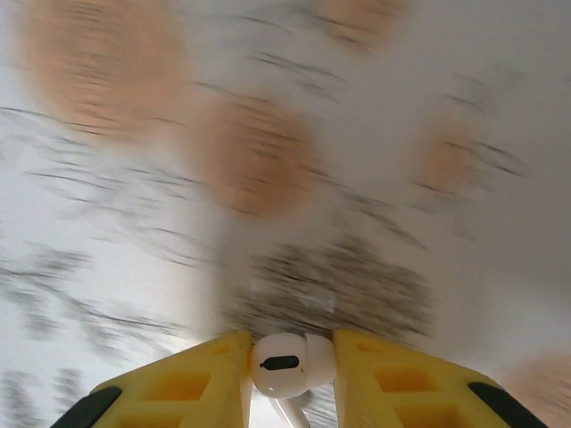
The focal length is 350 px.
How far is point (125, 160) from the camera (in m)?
0.083
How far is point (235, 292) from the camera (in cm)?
9.1
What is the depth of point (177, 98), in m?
0.078
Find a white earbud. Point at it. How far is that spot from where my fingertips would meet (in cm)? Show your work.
Where the fingertips would meet: pixel (292, 346), depth ≈ 9.3 cm
White earbud: pixel (290, 365), depth ≈ 8.6 cm
Forward = object depth − fingertip depth = 8.6 − 9.3 = -0.7 cm
Right of the fingertips ≈ -0.1 cm
Down from the fingertips ≈ 0.2 cm
Distance = √(forward² + right² + down²) = √((-0.7)² + (-0.1)² + 0.2²) = 0.7 cm
